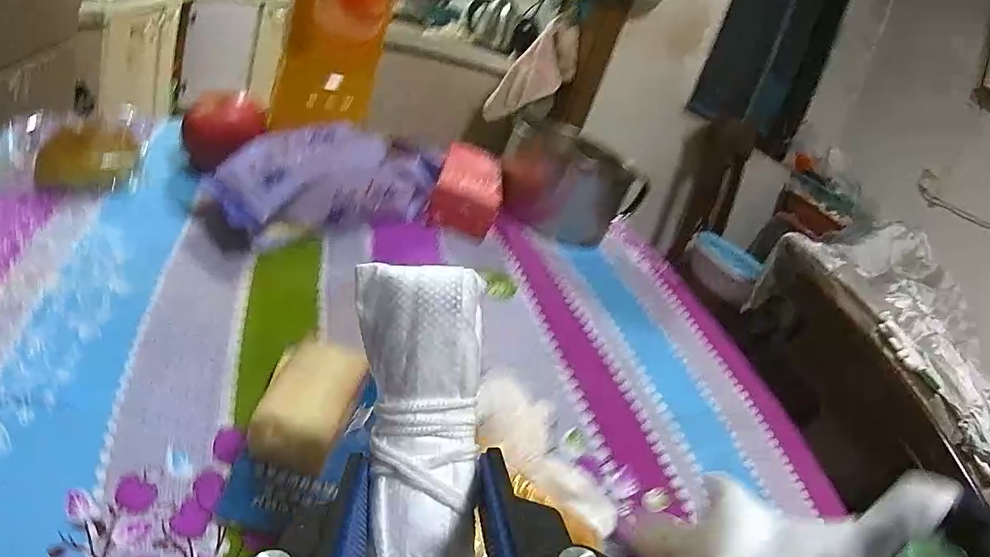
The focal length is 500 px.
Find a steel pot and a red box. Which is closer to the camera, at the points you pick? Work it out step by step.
Steel pot: at (567, 186), depth ≈ 44.1 cm
Red box: at (464, 201), depth ≈ 39.8 cm
Compare the depths: 39.8 < 44.1
Closer to the camera: red box
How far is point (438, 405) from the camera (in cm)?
11.5
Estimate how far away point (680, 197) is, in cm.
153.7
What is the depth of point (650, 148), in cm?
137.6
